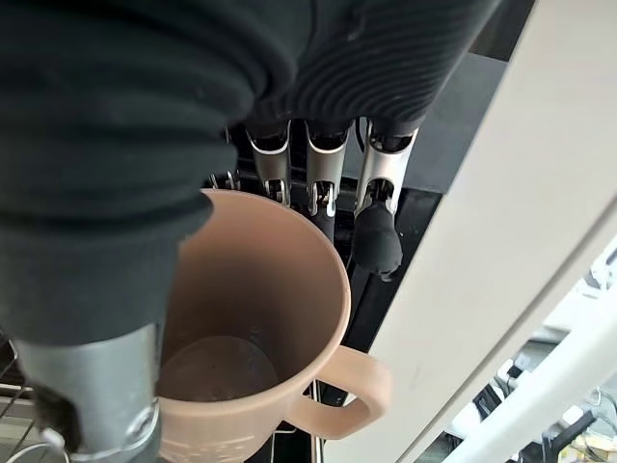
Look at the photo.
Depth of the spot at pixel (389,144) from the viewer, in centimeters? 10.4 centimeters
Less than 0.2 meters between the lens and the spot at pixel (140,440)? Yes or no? yes
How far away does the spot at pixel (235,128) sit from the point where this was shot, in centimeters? 14.1 centimeters
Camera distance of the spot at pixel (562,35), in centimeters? 11.1 centimeters
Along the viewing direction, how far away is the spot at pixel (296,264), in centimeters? 13.0 centimeters
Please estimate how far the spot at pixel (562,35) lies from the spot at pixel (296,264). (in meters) 0.134 meters
